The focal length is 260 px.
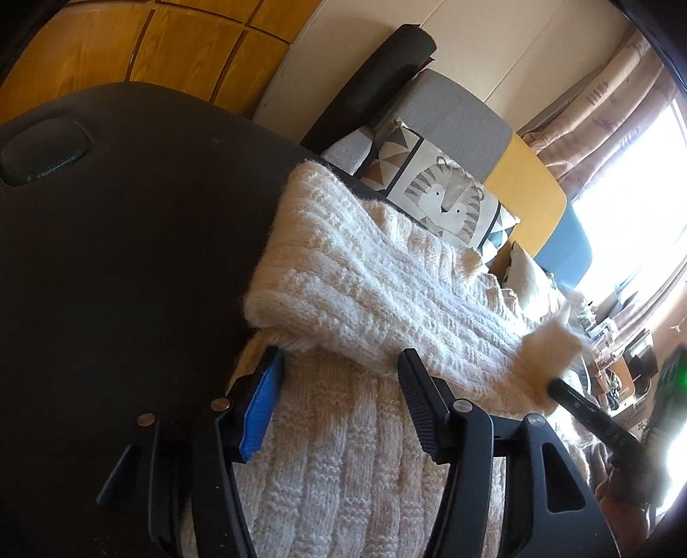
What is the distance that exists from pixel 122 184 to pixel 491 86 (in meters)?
1.216

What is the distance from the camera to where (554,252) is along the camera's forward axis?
0.803 m

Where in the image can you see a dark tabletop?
(129,258)

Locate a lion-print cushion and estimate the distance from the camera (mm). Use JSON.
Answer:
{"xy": [447, 202], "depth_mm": 674}

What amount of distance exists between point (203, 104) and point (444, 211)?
637 millimetres

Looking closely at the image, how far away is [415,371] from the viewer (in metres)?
0.100

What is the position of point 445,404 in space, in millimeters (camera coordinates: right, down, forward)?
(36, 39, 79)

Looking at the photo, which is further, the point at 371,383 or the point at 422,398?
the point at 371,383

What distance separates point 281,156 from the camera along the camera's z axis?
0.930ft

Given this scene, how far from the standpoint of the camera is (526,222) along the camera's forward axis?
764 mm

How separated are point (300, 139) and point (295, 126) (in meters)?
0.064

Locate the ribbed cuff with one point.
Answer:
(552, 348)

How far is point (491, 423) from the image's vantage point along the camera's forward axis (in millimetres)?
66

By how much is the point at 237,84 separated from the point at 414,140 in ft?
2.029

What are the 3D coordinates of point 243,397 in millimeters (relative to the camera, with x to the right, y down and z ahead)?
(-33, 37, 80)

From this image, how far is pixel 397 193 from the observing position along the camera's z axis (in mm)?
664

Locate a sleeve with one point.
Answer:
(365,275)

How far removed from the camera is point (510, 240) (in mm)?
791

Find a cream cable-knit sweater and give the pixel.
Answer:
[344, 451]

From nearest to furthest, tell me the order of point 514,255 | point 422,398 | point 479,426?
point 479,426, point 422,398, point 514,255

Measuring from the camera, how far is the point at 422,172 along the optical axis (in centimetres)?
65.1

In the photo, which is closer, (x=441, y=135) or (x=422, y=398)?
(x=422, y=398)
